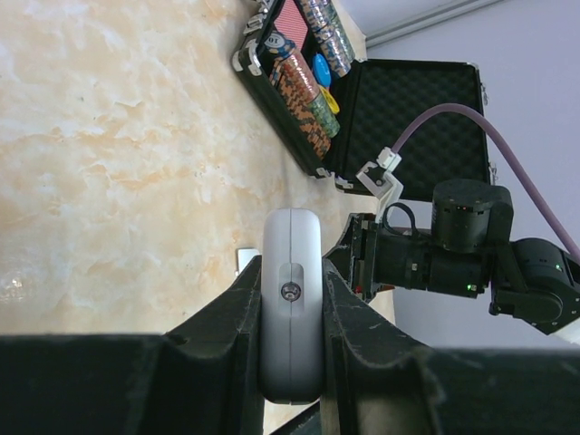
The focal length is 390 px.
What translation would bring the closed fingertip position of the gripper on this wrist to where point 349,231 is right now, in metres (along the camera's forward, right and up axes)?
(0.289, 0.066, 0.004)

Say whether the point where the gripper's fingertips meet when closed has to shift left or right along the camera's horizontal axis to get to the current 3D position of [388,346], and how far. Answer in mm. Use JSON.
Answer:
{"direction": "right", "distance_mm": 19}

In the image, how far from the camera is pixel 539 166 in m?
0.771

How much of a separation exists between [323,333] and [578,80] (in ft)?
2.951

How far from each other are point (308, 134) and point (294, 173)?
5.6 cm

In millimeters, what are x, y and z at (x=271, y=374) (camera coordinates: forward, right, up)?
(98, -5, -39)

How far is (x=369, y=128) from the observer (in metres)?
0.624

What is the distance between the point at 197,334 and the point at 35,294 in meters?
0.206

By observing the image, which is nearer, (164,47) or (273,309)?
(273,309)

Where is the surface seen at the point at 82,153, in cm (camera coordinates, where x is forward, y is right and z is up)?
(27.2, -14.4, 4.5)

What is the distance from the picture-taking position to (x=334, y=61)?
626 millimetres

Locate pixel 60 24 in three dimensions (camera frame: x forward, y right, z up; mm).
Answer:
(269, -159, 134)

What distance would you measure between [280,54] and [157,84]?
185mm

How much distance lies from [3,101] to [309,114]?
0.340 m

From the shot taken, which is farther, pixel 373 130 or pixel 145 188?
pixel 373 130

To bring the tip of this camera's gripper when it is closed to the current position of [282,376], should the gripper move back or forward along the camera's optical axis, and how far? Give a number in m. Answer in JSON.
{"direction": "back", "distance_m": 0.052}

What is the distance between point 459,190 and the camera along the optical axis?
0.374 meters

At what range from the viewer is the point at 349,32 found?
829mm

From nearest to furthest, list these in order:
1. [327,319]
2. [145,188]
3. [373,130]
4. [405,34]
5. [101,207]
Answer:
1. [327,319]
2. [101,207]
3. [145,188]
4. [373,130]
5. [405,34]

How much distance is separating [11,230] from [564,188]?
868mm

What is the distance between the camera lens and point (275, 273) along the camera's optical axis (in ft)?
0.355

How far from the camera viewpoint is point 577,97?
0.748 meters

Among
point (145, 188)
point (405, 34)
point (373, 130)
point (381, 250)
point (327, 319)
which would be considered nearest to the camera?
point (327, 319)

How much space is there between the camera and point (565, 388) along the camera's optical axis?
33mm

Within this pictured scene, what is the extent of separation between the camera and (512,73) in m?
0.812

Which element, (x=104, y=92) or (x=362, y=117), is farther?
(x=362, y=117)

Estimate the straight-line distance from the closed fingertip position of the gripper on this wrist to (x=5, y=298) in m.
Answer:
0.178
